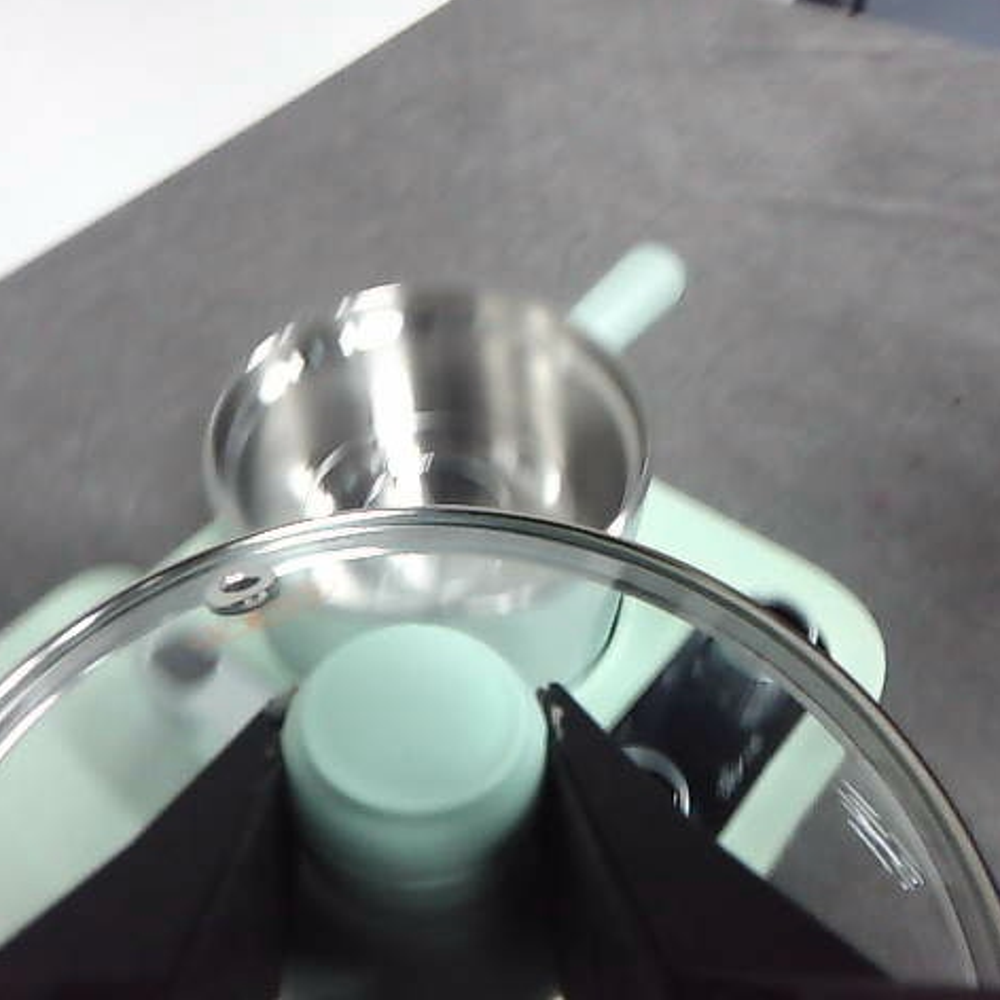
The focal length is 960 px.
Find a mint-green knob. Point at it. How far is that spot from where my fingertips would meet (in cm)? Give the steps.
Where the fingertips would meet: at (424, 723), depth ≈ 12.3 cm
Mint-green knob: at (416, 734), depth ≈ 10.4 cm
Forward = object depth - fingertip depth = 10.4 - 12.3 = -1.9 cm
Right of the fingertips ≈ -0.1 cm
Down from the fingertips ≈ -0.3 cm
Distance = √(forward² + right² + down²) = √((-1.9)² + (-0.1)² + (-0.3)²) = 1.9 cm
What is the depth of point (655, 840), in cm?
8.4
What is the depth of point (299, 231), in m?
0.65
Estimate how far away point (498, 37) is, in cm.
80.6
